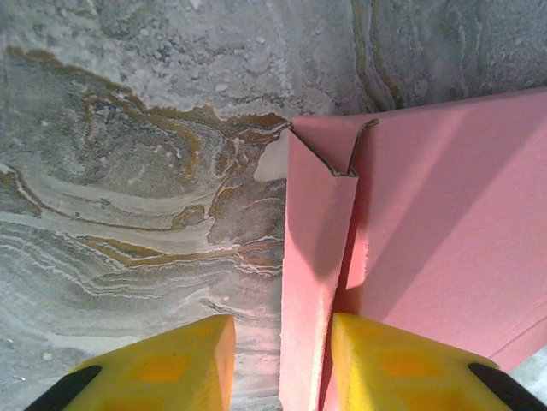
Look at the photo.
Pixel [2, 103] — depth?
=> 6.7cm
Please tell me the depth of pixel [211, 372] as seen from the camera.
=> 6.4cm
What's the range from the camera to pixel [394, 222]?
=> 9.2cm
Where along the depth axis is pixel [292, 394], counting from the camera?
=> 13.4cm
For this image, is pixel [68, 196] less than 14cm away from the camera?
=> Yes
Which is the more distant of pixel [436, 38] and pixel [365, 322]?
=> Pixel [436, 38]
